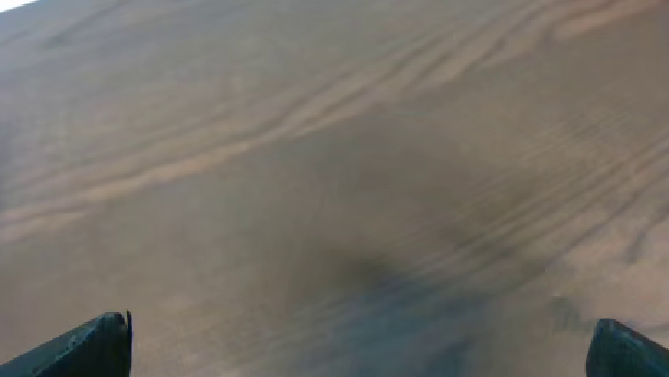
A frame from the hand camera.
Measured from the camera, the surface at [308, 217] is thirty centimetres away.
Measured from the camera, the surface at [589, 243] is twenty-six centimetres away.
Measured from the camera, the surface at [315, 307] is twenty-seven centimetres away.
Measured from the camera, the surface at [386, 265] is twenty-seven centimetres away.
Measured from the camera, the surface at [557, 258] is twenty-six centimetres away.
